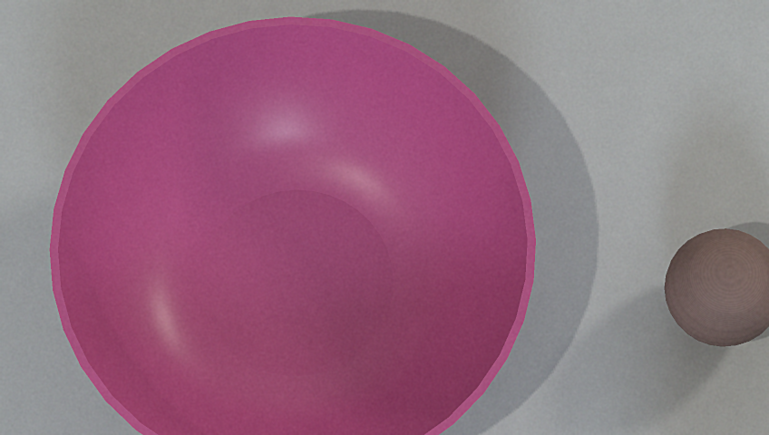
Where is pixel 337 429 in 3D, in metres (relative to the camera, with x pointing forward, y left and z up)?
(1.075, 0.017, -0.076)

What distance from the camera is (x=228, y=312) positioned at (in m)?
1.101

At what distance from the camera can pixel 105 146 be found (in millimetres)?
1079

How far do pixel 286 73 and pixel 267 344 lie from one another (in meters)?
0.100

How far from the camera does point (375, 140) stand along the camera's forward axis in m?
1.108

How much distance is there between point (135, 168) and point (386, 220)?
95 millimetres

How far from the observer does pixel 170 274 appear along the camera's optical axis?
1.103 meters

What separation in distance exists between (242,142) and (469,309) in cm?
10.7

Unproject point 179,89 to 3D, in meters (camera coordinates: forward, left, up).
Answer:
(1.090, 0.075, 0.047)

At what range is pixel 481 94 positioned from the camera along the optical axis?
3.707ft

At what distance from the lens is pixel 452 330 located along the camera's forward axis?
1085 millimetres

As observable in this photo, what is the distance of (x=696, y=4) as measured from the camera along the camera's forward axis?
44.90 inches

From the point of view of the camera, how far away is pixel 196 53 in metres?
1.082

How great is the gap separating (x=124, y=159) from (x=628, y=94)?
0.193m

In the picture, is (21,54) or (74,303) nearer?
(74,303)

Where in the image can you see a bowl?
(293, 238)
